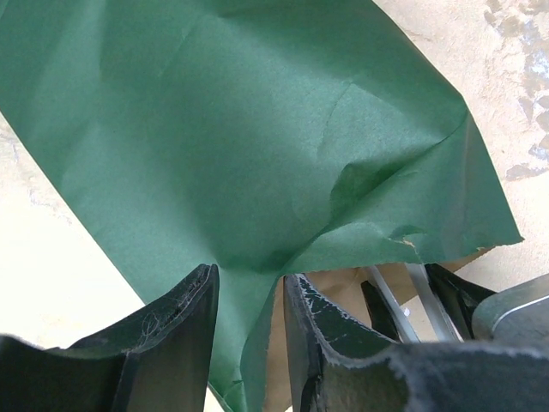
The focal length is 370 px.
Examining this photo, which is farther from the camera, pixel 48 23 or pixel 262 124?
pixel 48 23

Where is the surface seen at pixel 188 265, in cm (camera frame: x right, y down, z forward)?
(-5.3, 3.7, 22.5)

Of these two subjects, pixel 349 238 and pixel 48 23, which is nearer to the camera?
pixel 349 238

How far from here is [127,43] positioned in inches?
9.36

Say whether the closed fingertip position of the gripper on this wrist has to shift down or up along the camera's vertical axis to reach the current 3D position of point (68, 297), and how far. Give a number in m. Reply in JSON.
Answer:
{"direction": "down", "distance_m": 0.064}

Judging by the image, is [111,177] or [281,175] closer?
[281,175]

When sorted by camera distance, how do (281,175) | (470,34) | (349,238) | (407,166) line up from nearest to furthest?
(349,238), (407,166), (281,175), (470,34)

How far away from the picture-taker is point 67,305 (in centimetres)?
35.5

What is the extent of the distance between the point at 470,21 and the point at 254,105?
23.9 cm

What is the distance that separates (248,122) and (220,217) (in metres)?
0.056

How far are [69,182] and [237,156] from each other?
13.0cm

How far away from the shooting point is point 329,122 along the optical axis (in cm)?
17.8

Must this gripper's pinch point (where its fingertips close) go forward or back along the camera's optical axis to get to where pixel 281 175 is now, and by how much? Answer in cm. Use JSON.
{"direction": "forward", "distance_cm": 4.5}

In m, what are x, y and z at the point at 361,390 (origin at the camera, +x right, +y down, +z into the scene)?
(0.011, 0.022, 0.044)

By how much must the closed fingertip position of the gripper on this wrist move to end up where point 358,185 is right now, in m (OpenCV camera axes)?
(0.048, -0.035, 0.022)

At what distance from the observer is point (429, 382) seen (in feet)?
0.101

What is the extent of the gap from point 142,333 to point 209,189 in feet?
0.481

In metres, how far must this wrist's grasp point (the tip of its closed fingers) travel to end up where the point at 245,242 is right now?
0.054

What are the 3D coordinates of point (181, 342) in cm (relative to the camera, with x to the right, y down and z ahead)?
(-2.1, 3.1, 8.3)

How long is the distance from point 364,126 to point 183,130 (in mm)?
114

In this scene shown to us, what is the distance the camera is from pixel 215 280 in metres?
0.134

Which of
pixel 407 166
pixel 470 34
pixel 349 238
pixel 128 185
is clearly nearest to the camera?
pixel 349 238

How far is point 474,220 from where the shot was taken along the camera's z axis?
159 mm

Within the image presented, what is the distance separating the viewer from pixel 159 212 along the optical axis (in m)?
0.235

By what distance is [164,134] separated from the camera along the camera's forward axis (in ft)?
0.766

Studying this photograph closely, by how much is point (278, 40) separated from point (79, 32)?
143 millimetres

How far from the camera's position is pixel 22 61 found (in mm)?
255
